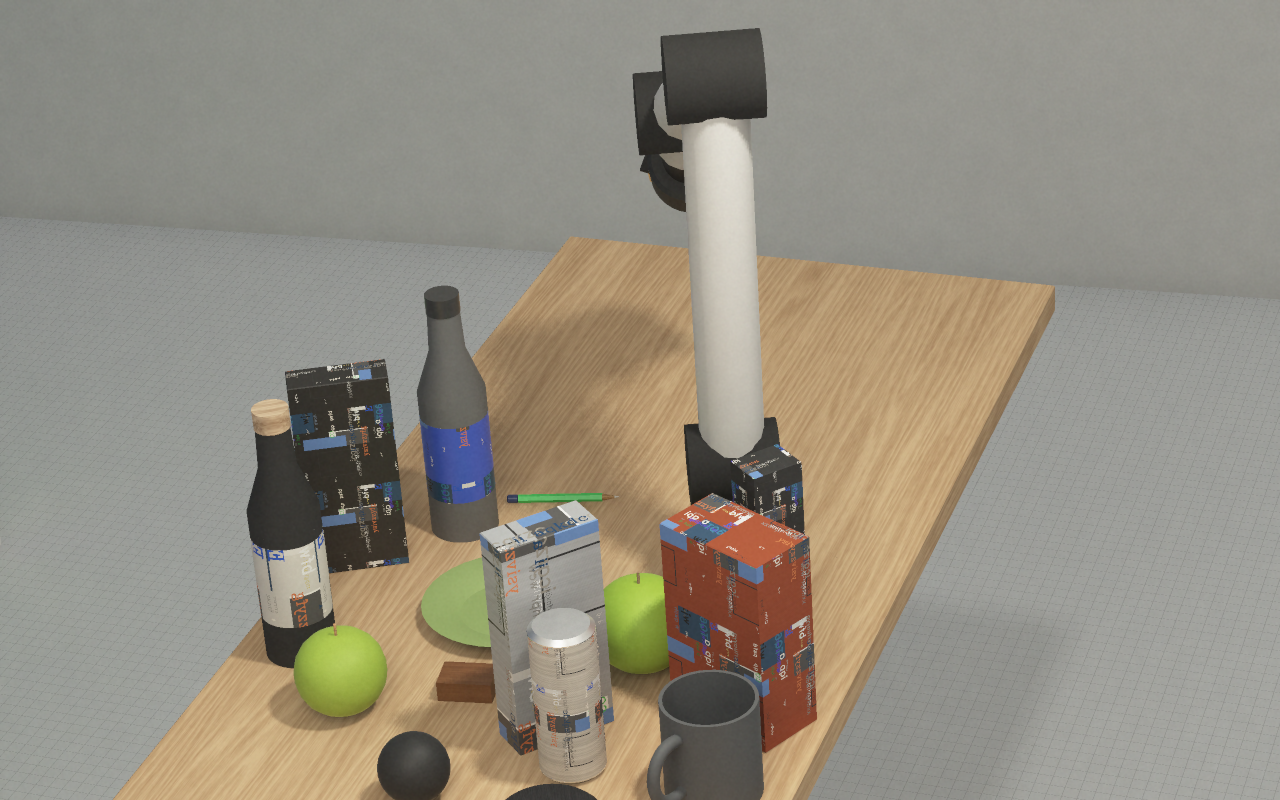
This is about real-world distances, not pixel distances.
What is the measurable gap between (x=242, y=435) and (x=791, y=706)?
2.454 metres

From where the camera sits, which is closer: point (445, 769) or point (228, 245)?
point (445, 769)

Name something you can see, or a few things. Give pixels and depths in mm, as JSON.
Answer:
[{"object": "box", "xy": [742, 607], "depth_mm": 2447}]

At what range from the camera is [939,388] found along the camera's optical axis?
299.5 cm

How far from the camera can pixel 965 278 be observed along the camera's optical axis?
3.188 m

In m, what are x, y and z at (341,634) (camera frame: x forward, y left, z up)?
(2.559, 0.240, -0.188)

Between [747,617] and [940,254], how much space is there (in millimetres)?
2748

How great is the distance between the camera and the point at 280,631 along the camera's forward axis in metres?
2.631

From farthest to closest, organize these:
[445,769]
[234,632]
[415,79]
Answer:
[415,79] → [234,632] → [445,769]

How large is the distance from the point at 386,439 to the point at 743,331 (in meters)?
0.358

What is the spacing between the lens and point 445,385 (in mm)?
2735

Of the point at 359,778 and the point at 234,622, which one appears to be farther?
the point at 234,622

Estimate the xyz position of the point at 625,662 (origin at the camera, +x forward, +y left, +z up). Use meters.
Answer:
(2.576, 0.012, -0.212)

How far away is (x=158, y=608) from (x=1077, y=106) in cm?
162.5

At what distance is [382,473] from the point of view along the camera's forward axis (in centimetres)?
273.4

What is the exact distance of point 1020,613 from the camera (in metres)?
4.279

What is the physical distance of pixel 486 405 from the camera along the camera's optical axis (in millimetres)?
2767

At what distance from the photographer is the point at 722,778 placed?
94.90 inches
